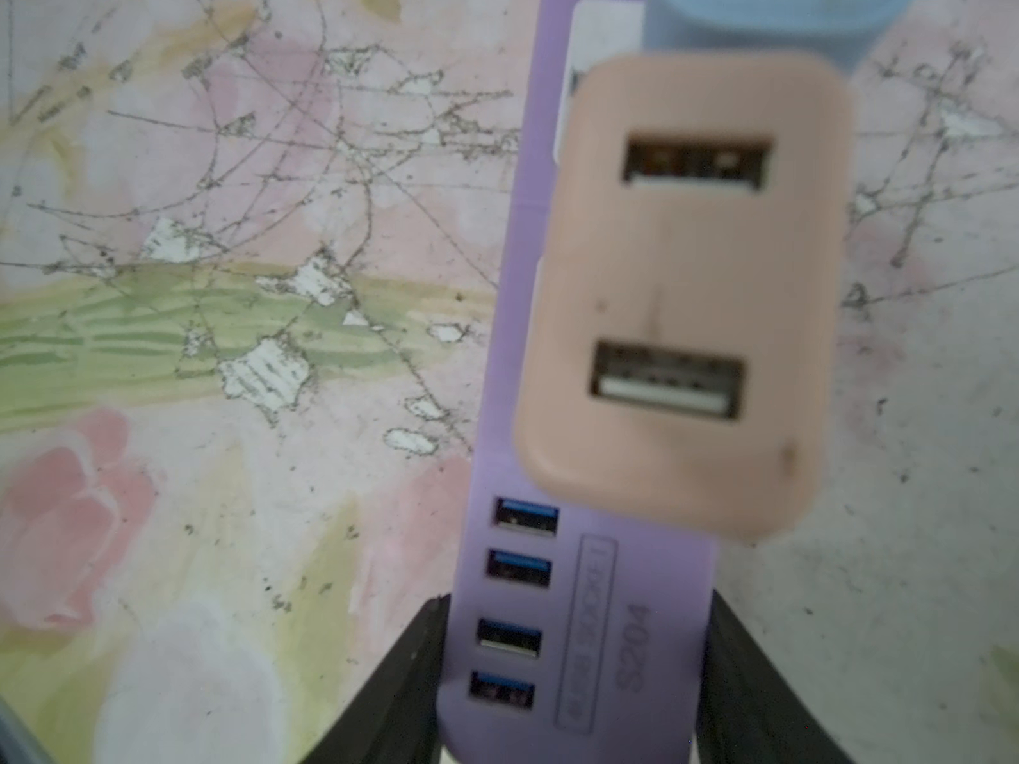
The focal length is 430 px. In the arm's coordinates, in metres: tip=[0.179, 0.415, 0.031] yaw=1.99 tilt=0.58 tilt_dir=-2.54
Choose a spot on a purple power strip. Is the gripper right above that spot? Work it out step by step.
Purple power strip: at (596, 701)
Where the gripper would land: (565, 618)
Error right in the image ~ 0.008 m
Error up in the image ~ -0.007 m
Image right, in the arm's axes = (cos(yaw), sin(yaw)) = (cos(1.99), sin(1.99)) = (-0.407, 0.913)
Image up, in the arm's axes = (-sin(yaw), cos(yaw)) = (-0.913, -0.407)
Move = error right * image right + error up * image up = 0.008 * (-0.407, 0.913) + (-0.007) * (-0.913, -0.407) = (0.003, 0.010) m
Target = tip + move = (0.179, 0.415) + (0.003, 0.010) = (0.182, 0.425) m
Length of the move = sqrt(0.003**2 + 0.010**2) = 0.010 m
Lined up (within 0.02 m)? 0.010 < 0.02, so yes
